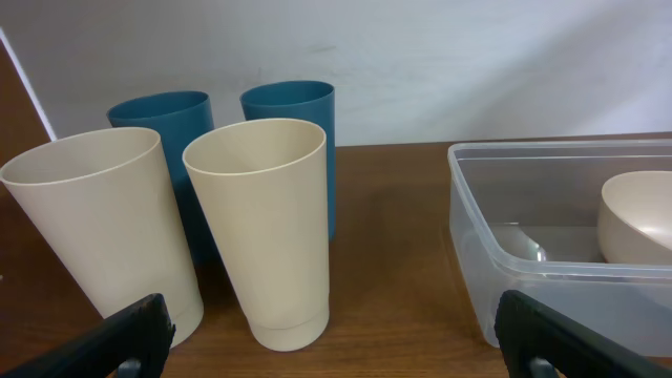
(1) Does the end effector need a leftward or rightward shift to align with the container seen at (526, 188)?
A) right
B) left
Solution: A) right
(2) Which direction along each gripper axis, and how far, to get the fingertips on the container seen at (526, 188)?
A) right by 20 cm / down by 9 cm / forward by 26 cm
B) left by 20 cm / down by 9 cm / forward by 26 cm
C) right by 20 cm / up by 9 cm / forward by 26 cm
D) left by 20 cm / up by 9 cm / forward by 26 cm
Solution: A) right by 20 cm / down by 9 cm / forward by 26 cm
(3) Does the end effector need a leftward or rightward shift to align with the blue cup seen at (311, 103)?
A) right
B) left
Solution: B) left
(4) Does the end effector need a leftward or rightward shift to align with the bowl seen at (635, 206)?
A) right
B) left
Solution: A) right
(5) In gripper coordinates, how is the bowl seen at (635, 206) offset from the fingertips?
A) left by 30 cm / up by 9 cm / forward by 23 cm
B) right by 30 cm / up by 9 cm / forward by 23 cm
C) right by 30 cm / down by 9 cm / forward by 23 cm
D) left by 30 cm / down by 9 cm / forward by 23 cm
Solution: C) right by 30 cm / down by 9 cm / forward by 23 cm
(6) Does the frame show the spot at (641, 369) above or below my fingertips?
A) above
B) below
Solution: B) below
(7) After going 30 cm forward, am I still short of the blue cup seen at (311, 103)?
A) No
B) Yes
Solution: A) No
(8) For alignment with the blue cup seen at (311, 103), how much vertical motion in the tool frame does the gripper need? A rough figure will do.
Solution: Up by 1 cm.
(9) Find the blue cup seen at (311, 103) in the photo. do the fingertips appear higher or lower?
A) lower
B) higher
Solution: A) lower
